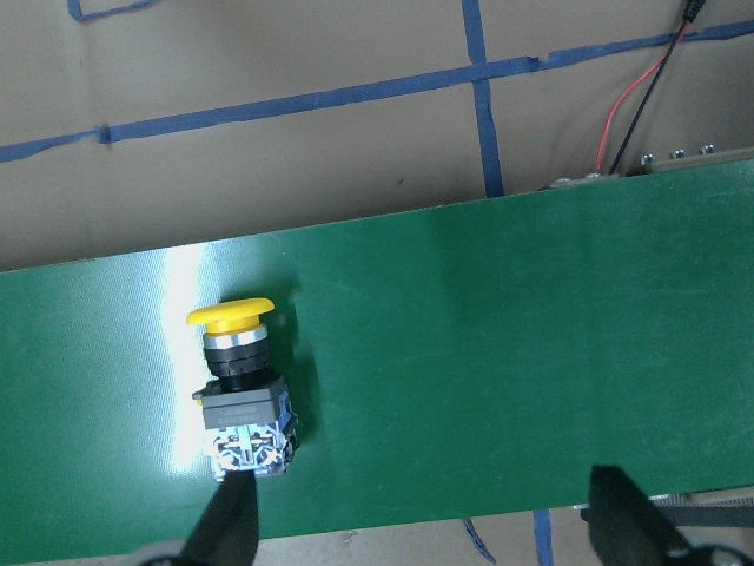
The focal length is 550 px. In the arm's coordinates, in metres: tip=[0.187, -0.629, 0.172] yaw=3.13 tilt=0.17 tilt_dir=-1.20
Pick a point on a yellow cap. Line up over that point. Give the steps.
Yellow cap: at (233, 317)
Spot straight below the gripper: (418, 411)
Offset right in the image: about -0.083 m
Offset up in the image: about 0.047 m
Image right, in the arm's axes = (cos(yaw), sin(yaw)) = (cos(3.13), sin(3.13)) = (-1.000, 0.012)
Image up, in the arm's axes = (-sin(yaw), cos(yaw)) = (-0.012, -1.000)
Move = offset right * image right + offset up * image up = -0.083 * (-1.000, 0.012) + 0.047 * (-0.012, -1.000) = (0.082, -0.048) m
Target = tip + move = (0.187, -0.629) + (0.082, -0.048) = (0.269, -0.677) m
Distance to move = sqrt(0.082^2 + (-0.048)^2) = 0.095 m
Lined up to begin with (within 0.02 m)? 0.095 >= 0.02, so no
